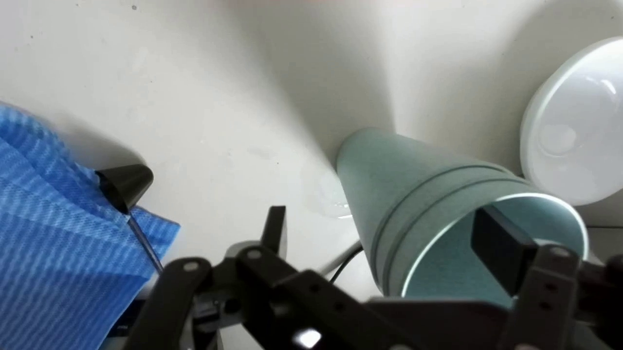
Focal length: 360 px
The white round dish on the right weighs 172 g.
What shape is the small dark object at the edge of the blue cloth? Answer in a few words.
A cone
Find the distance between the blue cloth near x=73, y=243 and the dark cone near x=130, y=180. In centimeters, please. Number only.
6.4
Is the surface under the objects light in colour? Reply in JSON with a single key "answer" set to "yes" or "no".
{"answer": "yes"}
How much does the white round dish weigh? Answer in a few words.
172 g
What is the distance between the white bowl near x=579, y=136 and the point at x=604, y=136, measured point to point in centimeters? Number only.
2.2
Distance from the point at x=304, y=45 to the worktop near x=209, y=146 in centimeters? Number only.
10.0
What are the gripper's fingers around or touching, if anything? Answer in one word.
Cups
